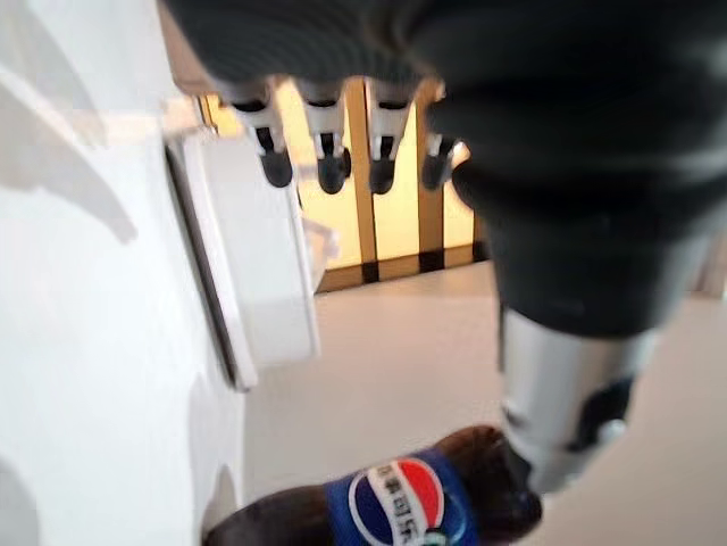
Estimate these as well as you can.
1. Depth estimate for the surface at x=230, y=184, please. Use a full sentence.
From the look of it, the surface at x=230, y=184 is 11.9 in from the camera.
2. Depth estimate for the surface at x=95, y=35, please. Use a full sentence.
From the look of it, the surface at x=95, y=35 is 7.1 in from the camera.
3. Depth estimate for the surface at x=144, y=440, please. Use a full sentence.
From the look of it, the surface at x=144, y=440 is 5.5 in from the camera.
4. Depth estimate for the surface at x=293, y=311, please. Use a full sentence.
From the look of it, the surface at x=293, y=311 is 13.8 in from the camera.
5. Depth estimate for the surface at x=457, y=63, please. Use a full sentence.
From the look of it, the surface at x=457, y=63 is 2.1 in from the camera.
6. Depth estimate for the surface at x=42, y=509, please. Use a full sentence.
From the look of it, the surface at x=42, y=509 is 3.0 in from the camera.
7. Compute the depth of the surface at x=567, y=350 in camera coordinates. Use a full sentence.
The camera is separated from the surface at x=567, y=350 by 2.7 in.
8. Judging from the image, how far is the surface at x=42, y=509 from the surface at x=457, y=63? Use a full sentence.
The real-world distance between the surface at x=42, y=509 and the surface at x=457, y=63 is approximately 4.7 in.
